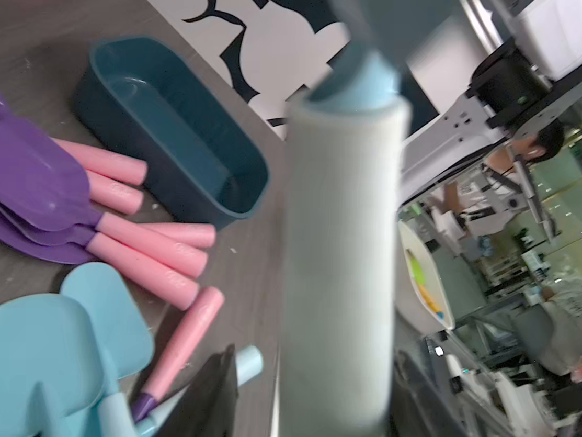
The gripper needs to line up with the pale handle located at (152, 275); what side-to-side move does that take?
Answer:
Left 136 mm
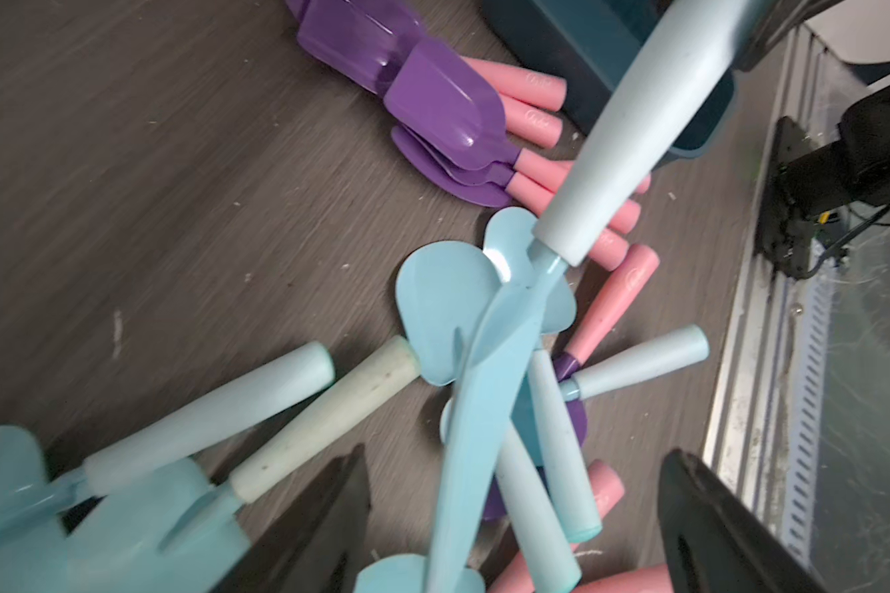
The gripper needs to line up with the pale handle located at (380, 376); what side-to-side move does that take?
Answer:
Left 66 mm
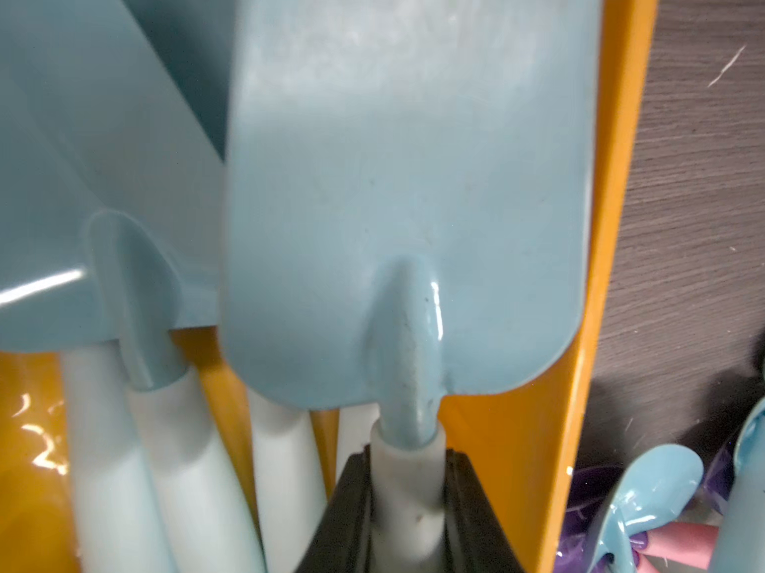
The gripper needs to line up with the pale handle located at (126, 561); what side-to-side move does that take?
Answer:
Left 78 mm
